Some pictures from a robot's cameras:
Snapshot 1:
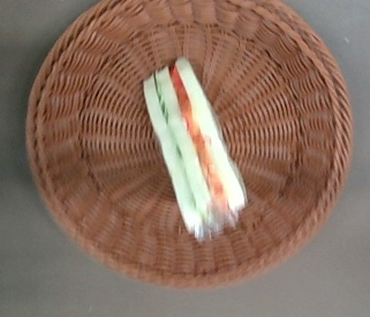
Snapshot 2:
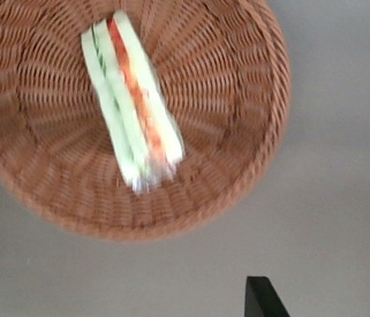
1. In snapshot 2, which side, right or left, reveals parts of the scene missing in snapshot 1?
right
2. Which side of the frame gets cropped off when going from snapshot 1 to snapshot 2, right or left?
left
